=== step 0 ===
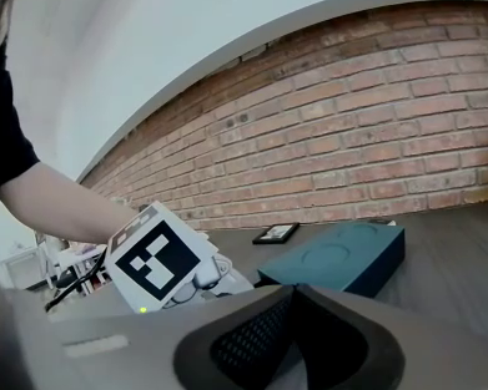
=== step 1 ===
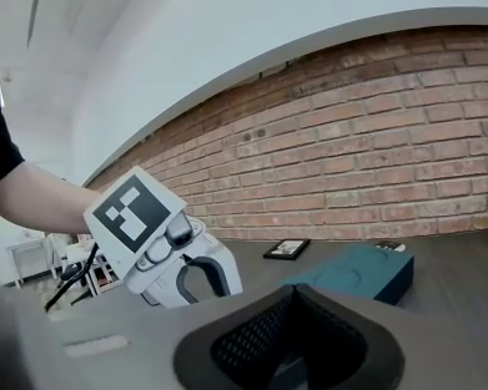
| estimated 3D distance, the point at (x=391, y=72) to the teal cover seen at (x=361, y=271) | 586mm |
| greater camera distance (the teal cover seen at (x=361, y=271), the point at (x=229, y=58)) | The point at (x=229, y=58) |
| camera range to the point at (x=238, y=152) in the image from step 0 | 750mm |
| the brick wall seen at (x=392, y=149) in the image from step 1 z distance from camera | 437mm |
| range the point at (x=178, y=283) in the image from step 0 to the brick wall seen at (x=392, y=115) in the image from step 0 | 624mm |
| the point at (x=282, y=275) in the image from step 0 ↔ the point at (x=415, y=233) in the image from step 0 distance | 356mm |
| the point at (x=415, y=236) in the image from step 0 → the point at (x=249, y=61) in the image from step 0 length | 796mm |
